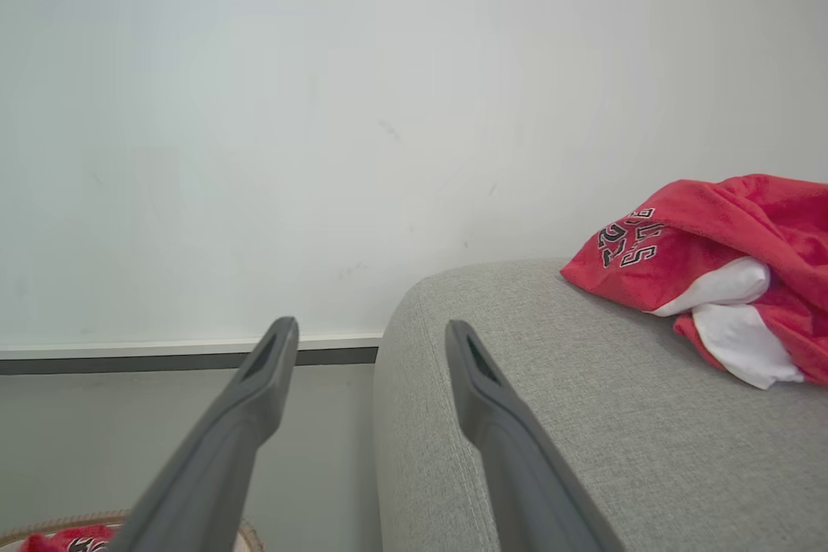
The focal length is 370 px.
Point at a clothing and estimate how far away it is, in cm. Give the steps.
Location: (735, 254)
Endpoints: (712, 364), (721, 182)
Size in pixels = √((721 − 712)² + (364 − 182)²) = 182 px
True size ≈ 11.6 cm
Distance from the camera = focal length × true size ÷ size in pixels = 370 × 11.6 ÷ 182 = 23.6 cm
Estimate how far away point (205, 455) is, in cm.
6.8
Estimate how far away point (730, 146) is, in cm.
57.1
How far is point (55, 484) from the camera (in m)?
0.538
